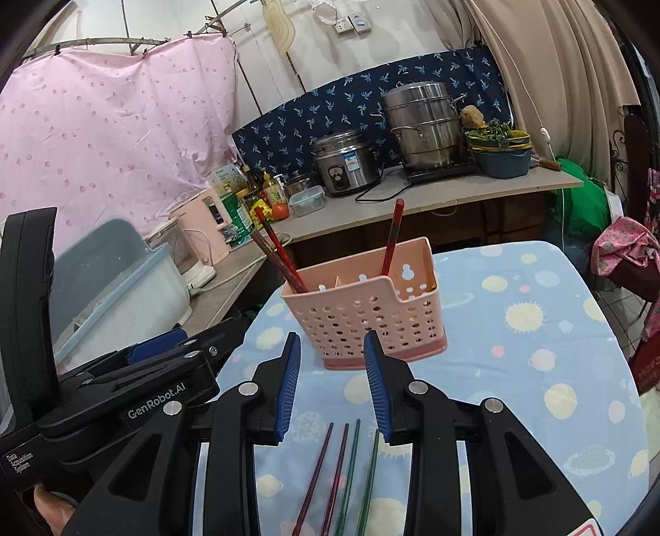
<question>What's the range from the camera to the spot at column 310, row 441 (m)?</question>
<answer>Close to 0.277 m.</answer>
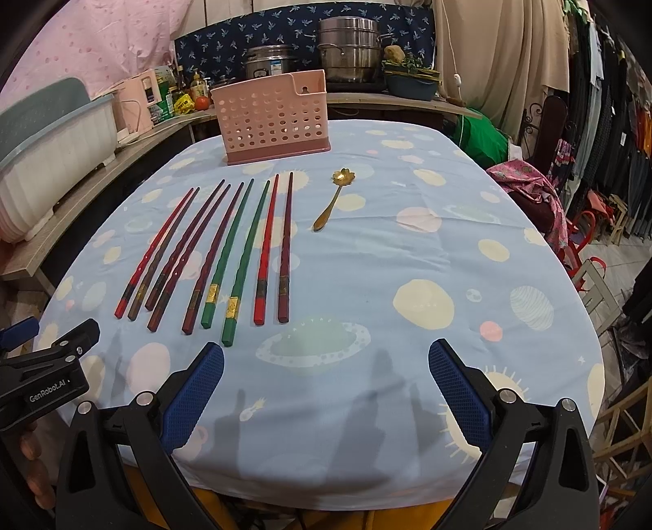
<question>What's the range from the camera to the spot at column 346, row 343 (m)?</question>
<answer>Close to 0.162 m.</answer>
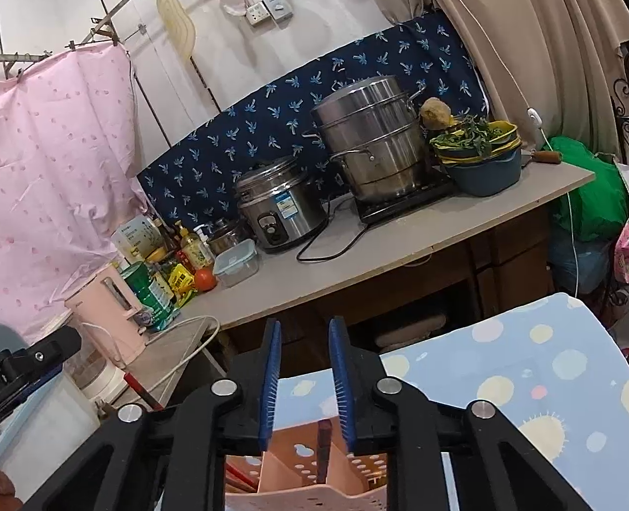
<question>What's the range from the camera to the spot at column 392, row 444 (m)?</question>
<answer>Close to 0.065 m.</answer>
